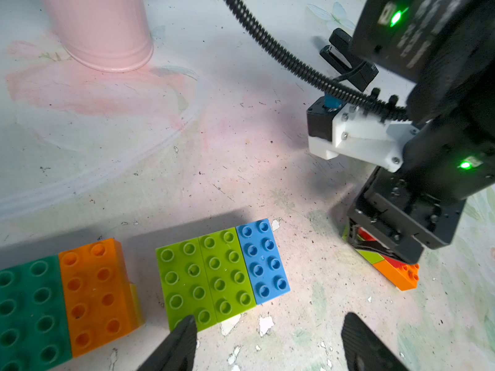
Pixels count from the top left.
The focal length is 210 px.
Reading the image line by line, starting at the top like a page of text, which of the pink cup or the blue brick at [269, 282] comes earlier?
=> The pink cup.
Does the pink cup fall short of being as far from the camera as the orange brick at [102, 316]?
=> No.
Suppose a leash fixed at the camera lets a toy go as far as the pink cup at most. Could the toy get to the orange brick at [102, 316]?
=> Yes.
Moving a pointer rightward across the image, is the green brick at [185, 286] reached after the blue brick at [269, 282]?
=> No.
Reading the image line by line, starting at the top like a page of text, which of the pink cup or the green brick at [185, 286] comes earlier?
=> The pink cup.
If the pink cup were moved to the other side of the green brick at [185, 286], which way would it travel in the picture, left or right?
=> Right.
